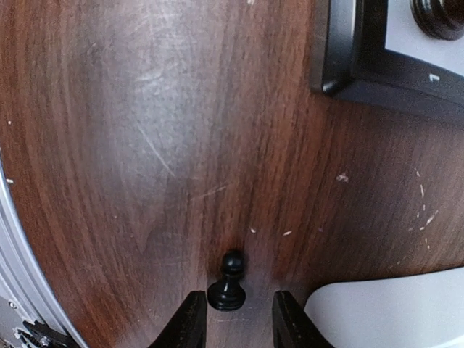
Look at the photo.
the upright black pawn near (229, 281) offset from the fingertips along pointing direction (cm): 0.5
